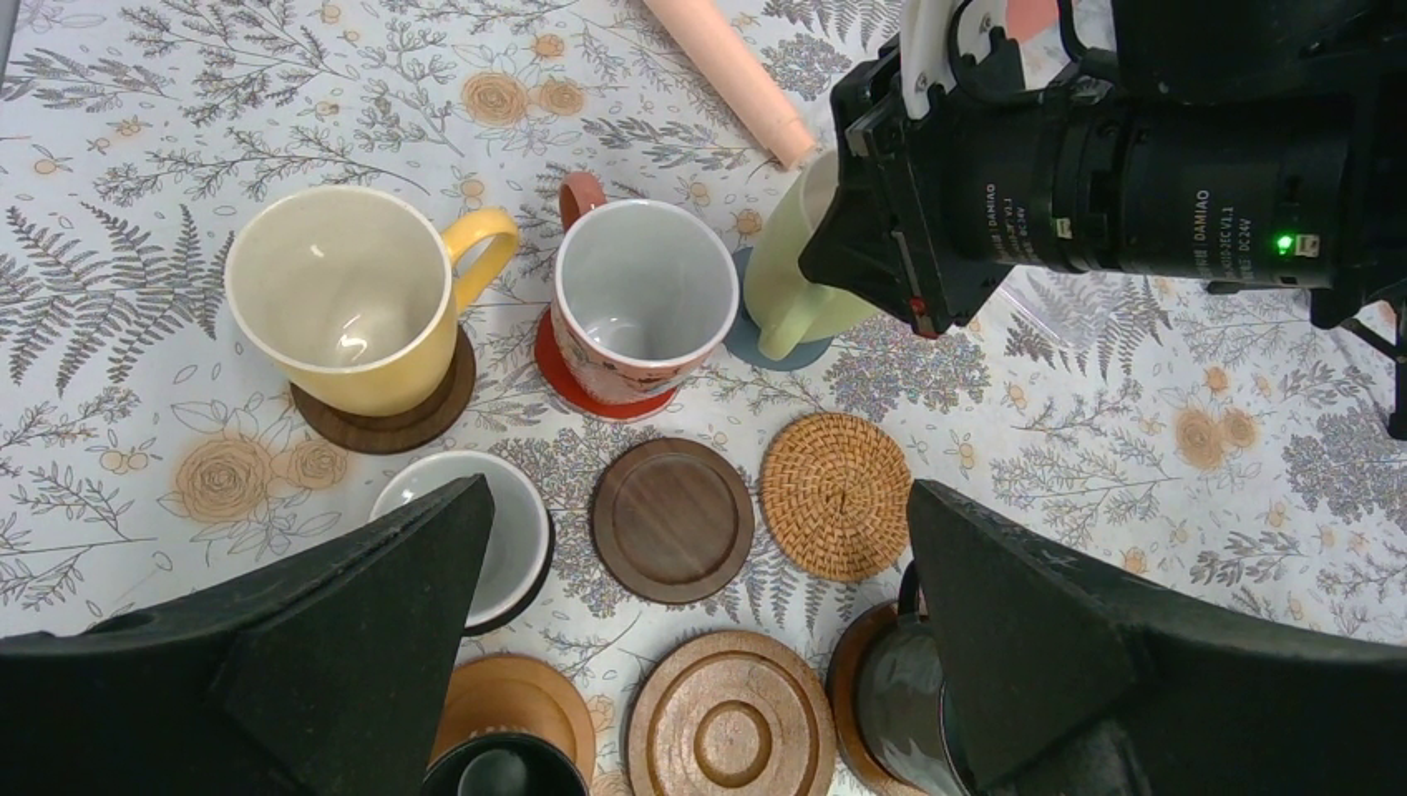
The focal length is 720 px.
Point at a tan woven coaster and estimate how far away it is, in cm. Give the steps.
Position in the image: (837, 480)
Edges: (829, 578), (842, 415)
Span in pixels = √((842 - 829)² + (578 - 415)²) = 164 px
Real span ≈ 9.7 cm
Depth = focal length · real span / span in pixels = 720 · 9.7 / 164 = 42.6 cm
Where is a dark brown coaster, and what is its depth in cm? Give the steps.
Position in the image: (671, 509)
Edges: (673, 440), (673, 602)
Span in pixels = 602 - 440 = 162 px
Real span ≈ 8.7 cm
Depth = focal length · real span / span in pixels = 720 · 8.7 / 162 = 38.7 cm
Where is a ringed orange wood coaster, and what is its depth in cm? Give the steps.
Position in the image: (730, 730)
Edges: (632, 713), (830, 713)
Span in pixels = 830 - 632 = 198 px
Real span ≈ 10.5 cm
Depth = focal length · real span / span in pixels = 720 · 10.5 / 198 = 38.2 cm
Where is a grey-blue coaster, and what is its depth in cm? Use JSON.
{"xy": [749, 355], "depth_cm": 43.3}
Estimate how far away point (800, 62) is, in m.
0.512
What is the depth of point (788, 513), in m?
0.405
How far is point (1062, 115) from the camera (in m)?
0.210
